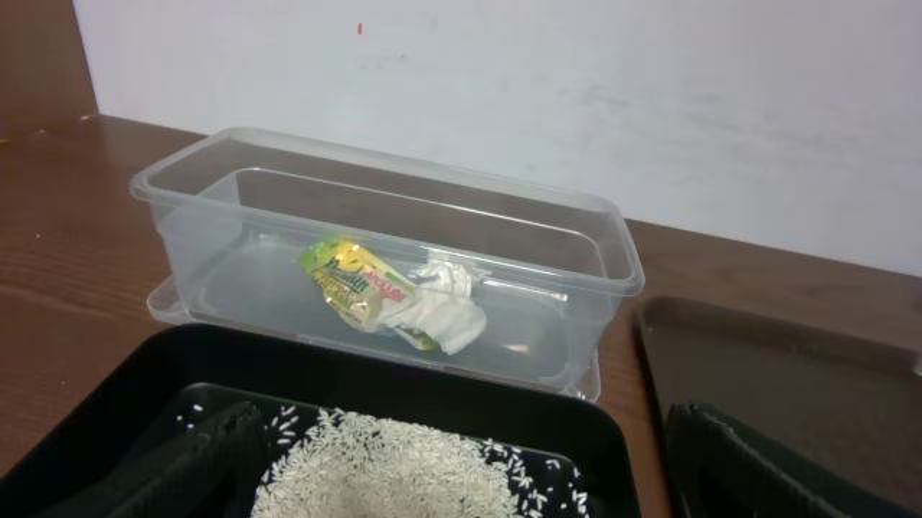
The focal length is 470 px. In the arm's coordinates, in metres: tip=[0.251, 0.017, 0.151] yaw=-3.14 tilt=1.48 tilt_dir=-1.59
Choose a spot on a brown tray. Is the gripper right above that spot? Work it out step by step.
Brown tray: at (817, 386)
Spot straight below the gripper: below the image
Offset right in the image ≈ 0.325 m
Offset up in the image ≈ 0.207 m
Image right, in the arm's axes = (cos(yaw), sin(yaw)) = (cos(-3.14), sin(-3.14)) = (-1.000, -0.002)
Image up, in the arm's axes = (-sin(yaw), cos(yaw)) = (0.002, -1.000)
Move = offset right × image right + offset up × image up = 0.325 × (-1.000, -0.002) + 0.207 × (0.002, -1.000) = (-0.325, -0.208) m
Goal = tip + move = (0.251, 0.017) + (-0.325, -0.208) = (-0.074, -0.191) m
Distance to move = √((-0.325)² + (-0.208)²) = 0.386 m
Lined up (within 0.02 m)? 0.386 ≥ 0.02, so no
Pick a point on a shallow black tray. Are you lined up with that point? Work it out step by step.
Shallow black tray: at (206, 366)
Spot straight below the gripper: below the image
Offset right in the image ≈ -0.130 m
Offset up in the image ≈ 0.142 m
Image right, in the arm's axes = (cos(yaw), sin(yaw)) = (cos(-3.14), sin(-3.14)) = (-1.000, -0.002)
Image up, in the arm's axes = (-sin(yaw), cos(yaw)) = (0.002, -1.000)
Move = offset right × image right + offset up × image up = -0.130 × (-1.000, -0.002) + 0.142 × (0.002, -1.000) = (0.130, -0.142) m
Goal = tip + move = (0.251, 0.017) + (0.130, -0.142) = (0.381, -0.125) m
Distance to move = √(0.130² + (-0.142)²) = 0.193 m
Lined up (within 0.02 m)? 0.193 ≥ 0.02, so no
